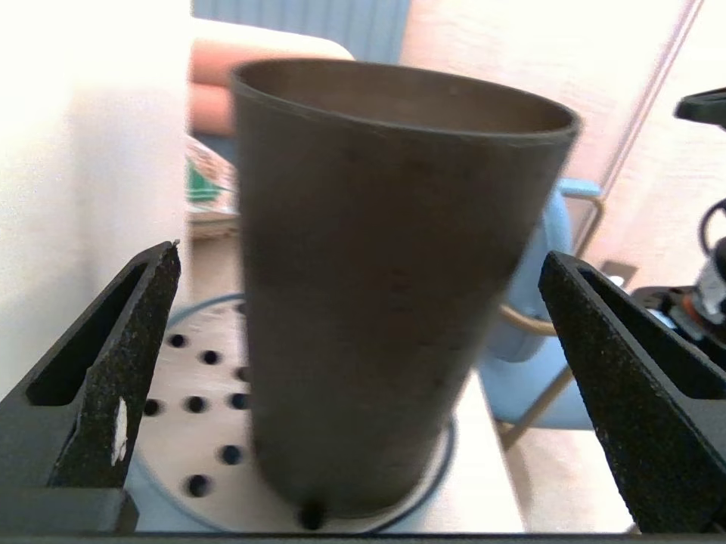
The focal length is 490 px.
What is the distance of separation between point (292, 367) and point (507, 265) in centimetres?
6.0

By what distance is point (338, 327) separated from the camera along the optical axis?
117 millimetres

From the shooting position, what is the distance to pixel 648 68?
44.27 inches

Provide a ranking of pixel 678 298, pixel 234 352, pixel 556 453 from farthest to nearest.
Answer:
pixel 556 453 > pixel 678 298 > pixel 234 352

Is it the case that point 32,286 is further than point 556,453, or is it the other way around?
point 556,453

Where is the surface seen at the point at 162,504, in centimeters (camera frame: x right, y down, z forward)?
(-6.8, 7.9, 16.2)

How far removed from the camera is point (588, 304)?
0.374ft

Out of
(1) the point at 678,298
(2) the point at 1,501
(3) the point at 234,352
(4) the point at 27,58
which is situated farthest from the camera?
(1) the point at 678,298

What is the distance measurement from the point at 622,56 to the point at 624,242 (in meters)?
0.47

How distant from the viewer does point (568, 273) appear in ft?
0.41

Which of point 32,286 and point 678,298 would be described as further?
point 678,298

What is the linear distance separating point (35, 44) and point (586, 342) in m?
0.13

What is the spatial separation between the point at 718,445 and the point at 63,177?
140 millimetres

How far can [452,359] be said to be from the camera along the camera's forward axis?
130 mm

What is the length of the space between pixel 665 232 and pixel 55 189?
58.55 inches

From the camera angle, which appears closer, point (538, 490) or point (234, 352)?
point (234, 352)

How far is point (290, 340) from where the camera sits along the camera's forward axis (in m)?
0.13

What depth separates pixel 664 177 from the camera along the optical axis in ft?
4.14

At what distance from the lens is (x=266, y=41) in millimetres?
902

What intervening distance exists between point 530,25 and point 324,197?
1134mm

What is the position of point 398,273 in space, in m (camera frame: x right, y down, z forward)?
(0.007, 0.000, 0.107)

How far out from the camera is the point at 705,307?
452 millimetres

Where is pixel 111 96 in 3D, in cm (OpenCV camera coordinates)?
(-6.7, -4.7, 12.7)
